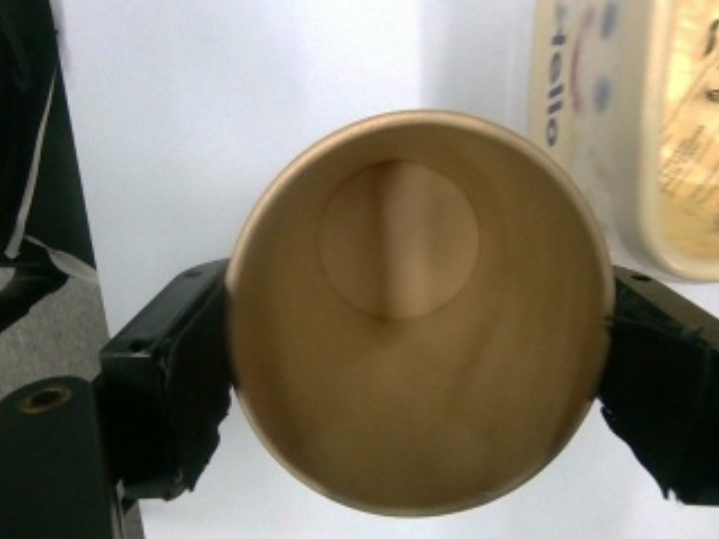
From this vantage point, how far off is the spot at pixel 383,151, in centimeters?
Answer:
approximately 11.4 cm
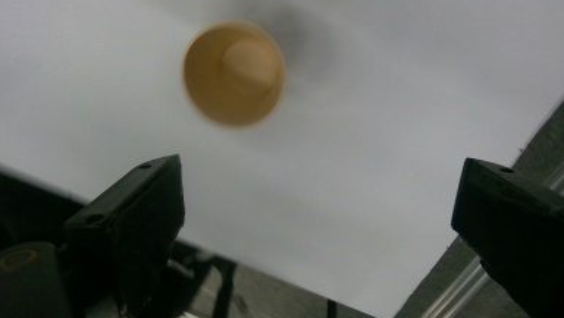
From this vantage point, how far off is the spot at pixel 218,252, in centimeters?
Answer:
approximately 37.0 cm
